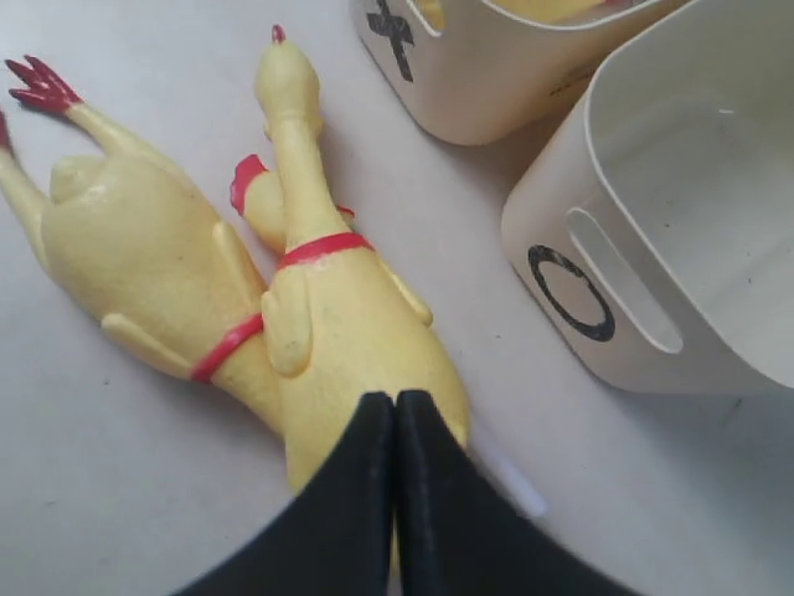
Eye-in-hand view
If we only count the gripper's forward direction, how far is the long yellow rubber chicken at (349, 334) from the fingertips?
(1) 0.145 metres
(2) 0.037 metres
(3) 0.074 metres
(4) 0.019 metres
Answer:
(1) 0.145 metres
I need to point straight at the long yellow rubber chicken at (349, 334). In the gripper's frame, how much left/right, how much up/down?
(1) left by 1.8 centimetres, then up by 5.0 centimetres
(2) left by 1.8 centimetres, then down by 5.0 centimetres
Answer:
(2) left by 1.8 centimetres, then down by 5.0 centimetres
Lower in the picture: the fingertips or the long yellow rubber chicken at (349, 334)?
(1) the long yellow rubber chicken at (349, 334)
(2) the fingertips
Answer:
(2) the fingertips
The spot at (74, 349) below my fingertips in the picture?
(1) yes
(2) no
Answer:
(2) no
